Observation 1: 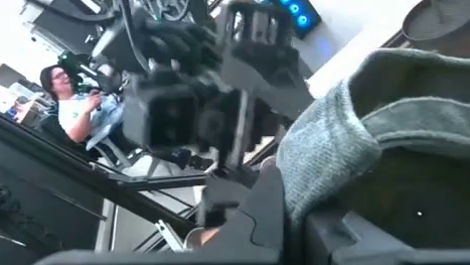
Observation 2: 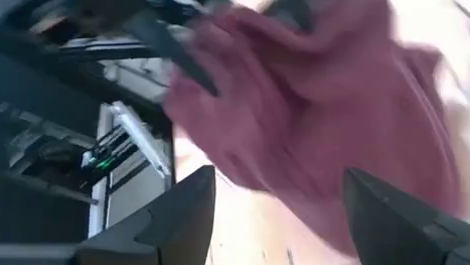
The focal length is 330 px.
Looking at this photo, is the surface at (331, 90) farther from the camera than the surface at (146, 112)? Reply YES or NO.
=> NO
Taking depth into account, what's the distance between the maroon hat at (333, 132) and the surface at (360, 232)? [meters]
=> Measured in 3D, the distance from the maroon hat at (333, 132) to the surface at (360, 232) is 0.126 m.
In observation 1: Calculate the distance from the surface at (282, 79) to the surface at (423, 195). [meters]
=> Between the surface at (282, 79) and the surface at (423, 195), the distance is 0.142 m.
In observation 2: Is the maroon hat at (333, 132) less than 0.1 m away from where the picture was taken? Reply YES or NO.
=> NO
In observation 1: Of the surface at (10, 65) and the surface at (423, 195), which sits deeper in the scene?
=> Out of the surface at (10, 65) and the surface at (423, 195), the one further from the camera is the surface at (10, 65).
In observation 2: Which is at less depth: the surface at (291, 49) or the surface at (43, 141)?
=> Looking at the surface at (291, 49) and the surface at (43, 141), the camera sits closer to the surface at (291, 49).
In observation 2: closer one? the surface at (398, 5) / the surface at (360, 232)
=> The nearer to the camera, of the surface at (398, 5) and the surface at (360, 232), is the surface at (360, 232).
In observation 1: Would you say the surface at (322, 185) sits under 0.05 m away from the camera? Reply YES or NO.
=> NO
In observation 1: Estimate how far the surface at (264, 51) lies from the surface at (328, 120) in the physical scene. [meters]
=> The surface at (328, 120) and the surface at (264, 51) sit about 0.171 m from each other.
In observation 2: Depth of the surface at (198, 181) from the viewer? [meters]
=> Seen from the camera, the surface at (198, 181) lies at a depth of 0.090 m.
